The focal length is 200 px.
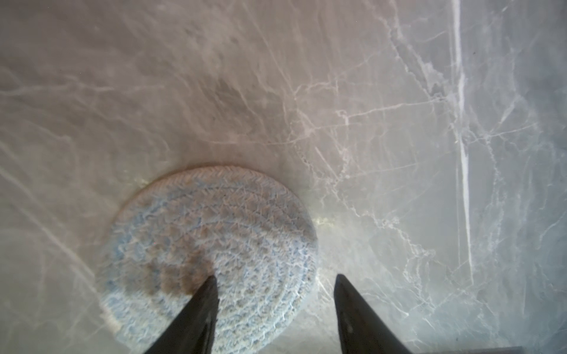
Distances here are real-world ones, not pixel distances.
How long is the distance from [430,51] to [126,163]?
0.499 ft

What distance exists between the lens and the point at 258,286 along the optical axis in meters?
0.104

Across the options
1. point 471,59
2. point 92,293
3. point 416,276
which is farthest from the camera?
point 416,276

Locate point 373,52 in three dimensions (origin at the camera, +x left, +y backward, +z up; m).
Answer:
(-0.046, -0.095, 0.054)

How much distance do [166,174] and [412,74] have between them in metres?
0.129

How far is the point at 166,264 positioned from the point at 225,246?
0.027m

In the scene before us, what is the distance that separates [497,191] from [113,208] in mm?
241

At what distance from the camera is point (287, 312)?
0.117 meters

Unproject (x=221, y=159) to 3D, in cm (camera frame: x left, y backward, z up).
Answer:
(2.5, -8.8, 0.6)

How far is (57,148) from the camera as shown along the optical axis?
0.072 m

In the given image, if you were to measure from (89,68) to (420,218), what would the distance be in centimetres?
18.5

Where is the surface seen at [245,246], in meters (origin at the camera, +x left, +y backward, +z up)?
(0.015, -0.095, -0.033)

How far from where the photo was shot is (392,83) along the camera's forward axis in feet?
0.333

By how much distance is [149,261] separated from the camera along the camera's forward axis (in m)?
0.088

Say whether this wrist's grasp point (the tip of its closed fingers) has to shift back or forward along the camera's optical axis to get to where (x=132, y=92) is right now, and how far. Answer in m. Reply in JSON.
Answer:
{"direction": "back", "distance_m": 0.021}

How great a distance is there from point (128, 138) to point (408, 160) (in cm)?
14.2

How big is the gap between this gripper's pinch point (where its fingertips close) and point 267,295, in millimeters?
18

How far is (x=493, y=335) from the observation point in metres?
0.211

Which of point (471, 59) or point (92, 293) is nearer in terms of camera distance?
point (92, 293)

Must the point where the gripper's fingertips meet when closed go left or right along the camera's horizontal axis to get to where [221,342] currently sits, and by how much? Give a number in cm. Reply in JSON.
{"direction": "left", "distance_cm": 3.0}

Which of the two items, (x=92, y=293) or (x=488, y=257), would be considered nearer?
(x=92, y=293)

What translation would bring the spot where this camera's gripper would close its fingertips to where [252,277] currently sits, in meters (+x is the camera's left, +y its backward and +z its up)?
(0.011, -0.007, 0.002)

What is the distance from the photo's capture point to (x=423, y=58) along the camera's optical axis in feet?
0.337

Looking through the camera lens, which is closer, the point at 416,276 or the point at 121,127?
the point at 121,127

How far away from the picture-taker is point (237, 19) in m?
0.076

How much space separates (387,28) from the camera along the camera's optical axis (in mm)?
93

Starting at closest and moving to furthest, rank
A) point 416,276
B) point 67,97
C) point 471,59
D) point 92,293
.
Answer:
point 67,97
point 92,293
point 471,59
point 416,276
